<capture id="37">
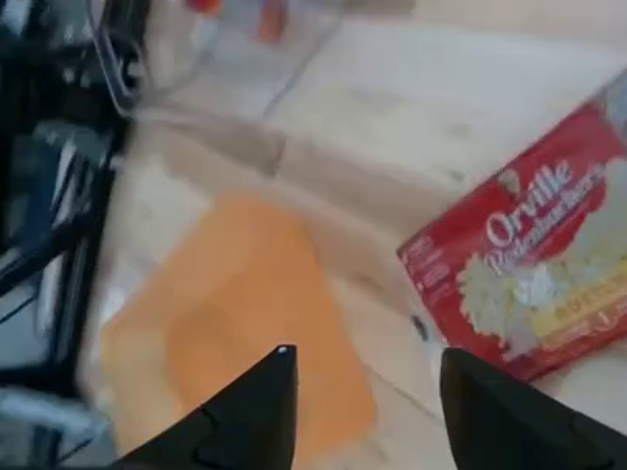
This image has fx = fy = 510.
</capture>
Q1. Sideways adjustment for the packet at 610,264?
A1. 12.2 centimeters to the right.

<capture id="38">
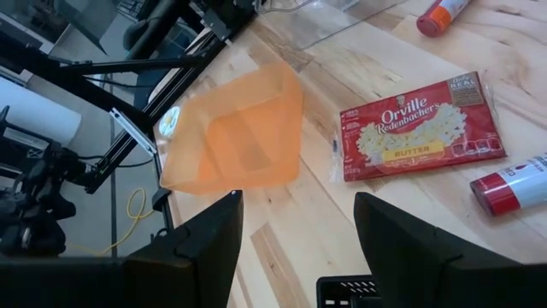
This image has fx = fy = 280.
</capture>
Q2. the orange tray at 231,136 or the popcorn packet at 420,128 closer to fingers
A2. The popcorn packet.

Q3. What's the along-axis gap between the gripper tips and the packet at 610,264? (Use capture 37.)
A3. 12.8 centimeters.

